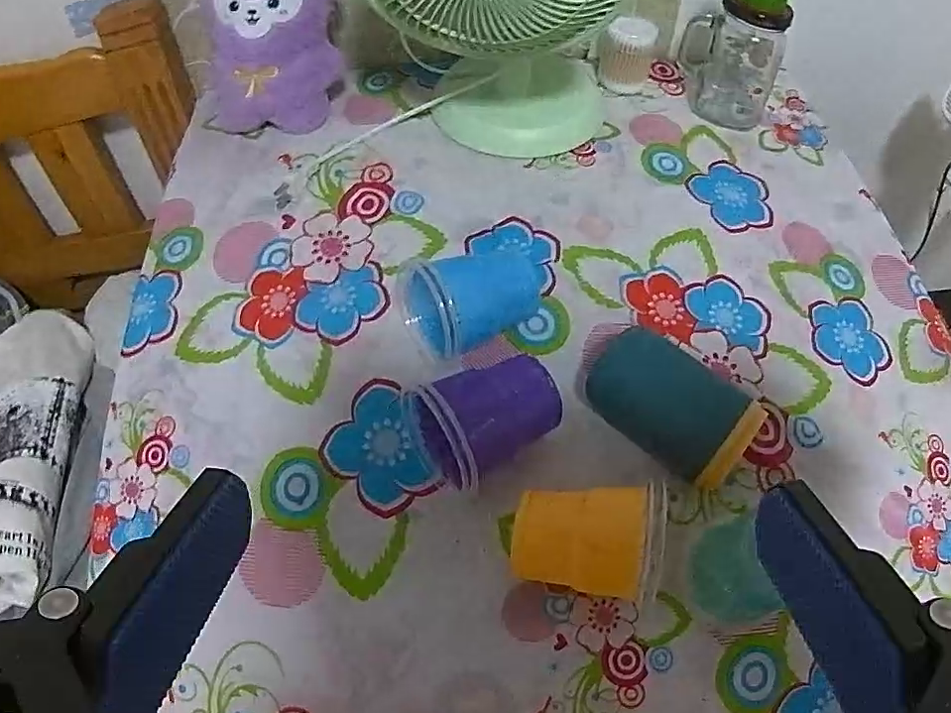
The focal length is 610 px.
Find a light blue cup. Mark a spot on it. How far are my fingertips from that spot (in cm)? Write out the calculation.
Where the fingertips would meet: pixel (496, 457), depth: about 13.1 cm
Light blue cup: pixel (474, 302), depth: about 38.8 cm
Ahead = object depth - fingertip depth = 38.8 - 13.1 = 25.7 cm
Right of the fingertips: about -1.5 cm
Down from the fingertips: about -3.2 cm
Distance = sqrt(ahead^2 + right^2 + down^2) = sqrt(25.7^2 + (-1.5)^2 + (-3.2)^2) = 25.9 cm
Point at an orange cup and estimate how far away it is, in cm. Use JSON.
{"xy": [586, 541], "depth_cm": 29.7}
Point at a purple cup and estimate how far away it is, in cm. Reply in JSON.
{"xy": [487, 417], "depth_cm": 33.5}
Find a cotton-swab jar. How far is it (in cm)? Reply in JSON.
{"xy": [627, 55], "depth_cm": 58.2}
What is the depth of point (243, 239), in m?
0.487
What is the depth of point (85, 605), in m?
0.064
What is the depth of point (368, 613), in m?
0.323
